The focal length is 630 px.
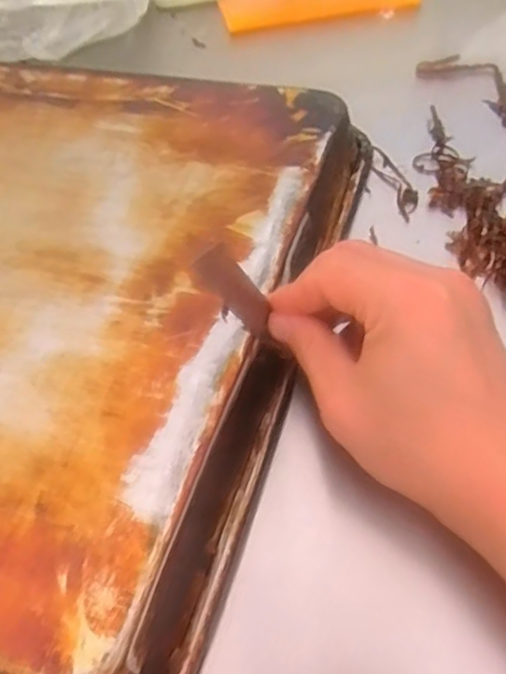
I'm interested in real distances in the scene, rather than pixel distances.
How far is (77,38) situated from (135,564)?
0.487m

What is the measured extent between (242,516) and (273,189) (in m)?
0.186

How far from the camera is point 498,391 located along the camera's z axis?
25.0 centimetres

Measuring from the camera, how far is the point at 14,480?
0.907ft

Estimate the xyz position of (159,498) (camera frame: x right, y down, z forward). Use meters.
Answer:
(-0.039, 0.068, 0.261)

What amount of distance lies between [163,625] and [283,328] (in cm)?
14.2

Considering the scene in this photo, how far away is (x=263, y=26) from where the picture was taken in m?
0.557

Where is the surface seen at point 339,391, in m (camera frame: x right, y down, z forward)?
(0.037, 0.024, 0.269)

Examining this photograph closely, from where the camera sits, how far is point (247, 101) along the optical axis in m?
0.418

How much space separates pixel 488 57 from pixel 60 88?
32.2cm

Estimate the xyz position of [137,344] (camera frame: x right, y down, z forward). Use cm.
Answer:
(-5.7, 0.4, 31.1)

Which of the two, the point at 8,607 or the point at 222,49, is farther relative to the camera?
the point at 222,49

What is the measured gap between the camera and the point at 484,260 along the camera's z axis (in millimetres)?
370

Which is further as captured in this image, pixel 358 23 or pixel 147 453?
pixel 358 23

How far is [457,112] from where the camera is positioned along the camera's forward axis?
1.494 ft

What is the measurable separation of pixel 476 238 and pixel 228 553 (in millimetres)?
234

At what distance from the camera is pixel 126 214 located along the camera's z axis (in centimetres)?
36.8

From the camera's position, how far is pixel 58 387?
0.992 ft

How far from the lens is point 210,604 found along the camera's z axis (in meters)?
0.269

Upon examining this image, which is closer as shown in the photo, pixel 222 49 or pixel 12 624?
pixel 12 624

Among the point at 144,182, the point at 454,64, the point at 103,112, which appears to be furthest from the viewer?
the point at 454,64

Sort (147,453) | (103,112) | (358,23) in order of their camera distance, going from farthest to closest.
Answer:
(358,23)
(103,112)
(147,453)

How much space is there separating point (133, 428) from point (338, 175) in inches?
8.42
